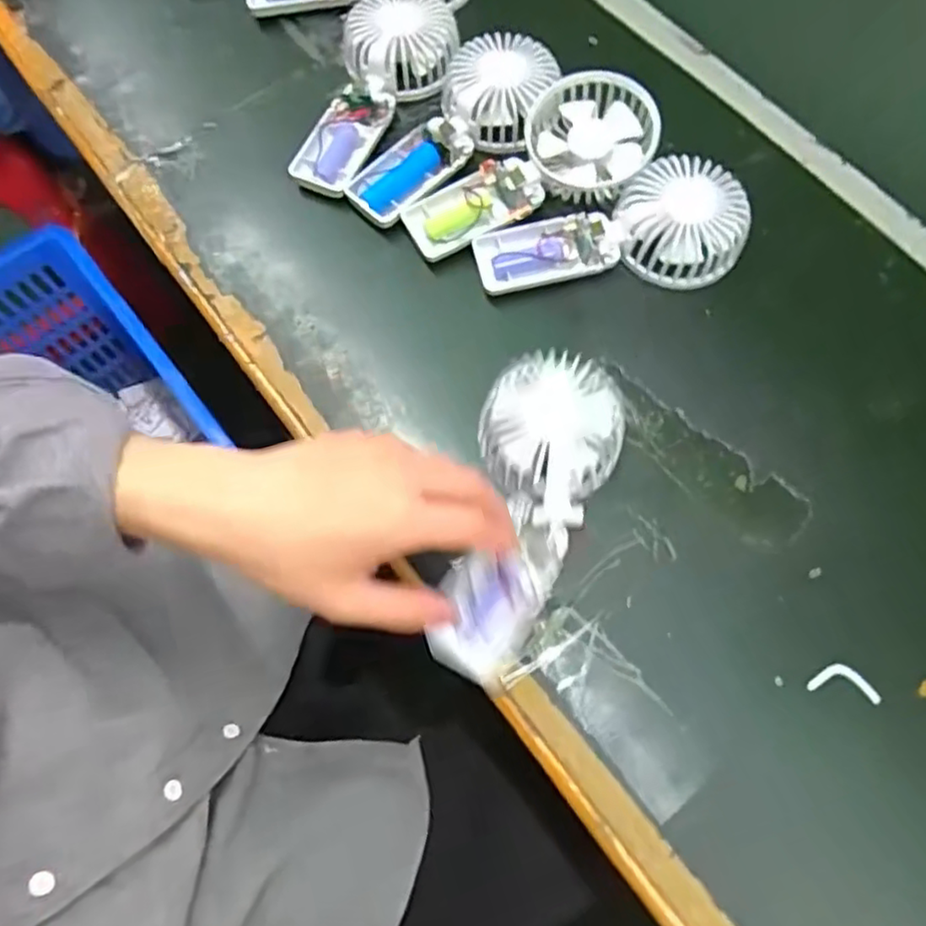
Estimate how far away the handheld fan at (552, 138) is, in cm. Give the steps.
Endpoints: (428, 261), (637, 84)
Real size ~ 19.1 cm
Size in the image = sqrt((637 - 428)**2 + (261 - 84)**2) = 274 px
Focal length ~ 670 px
Depth = focal length * real size / size in the image = 670 * 19.1 / 274 = 46.7 cm
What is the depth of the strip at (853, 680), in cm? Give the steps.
Endpoints: (806, 683), (881, 698)
Real size ~ 4.3 cm
Size in the image = sqrt((881 - 806)**2 + (698 - 683)**2) = 76 px
Depth = focal length * real size / size in the image = 670 * 4.3 / 76 = 37.9 cm
